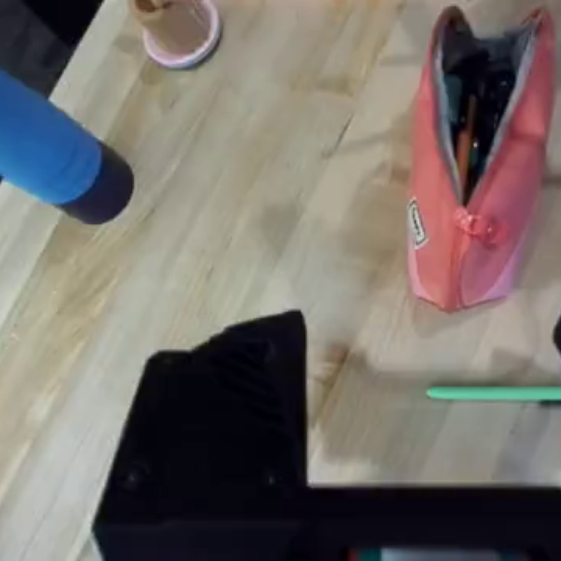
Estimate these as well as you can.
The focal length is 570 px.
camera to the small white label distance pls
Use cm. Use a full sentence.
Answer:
The range from the camera to the small white label is 43.5 cm.
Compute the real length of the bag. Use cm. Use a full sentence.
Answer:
Measured along its longest side, the bag is about 22.0 cm.
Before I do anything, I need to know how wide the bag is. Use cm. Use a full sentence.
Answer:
The real-world width of the bag is close to 9.5 cm.
